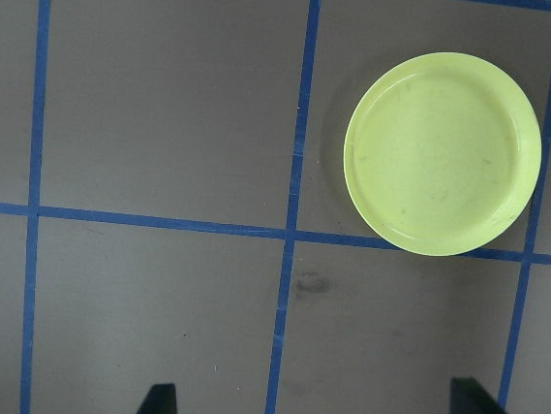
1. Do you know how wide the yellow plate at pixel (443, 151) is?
18.4 cm
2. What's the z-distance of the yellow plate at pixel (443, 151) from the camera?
42.7 cm
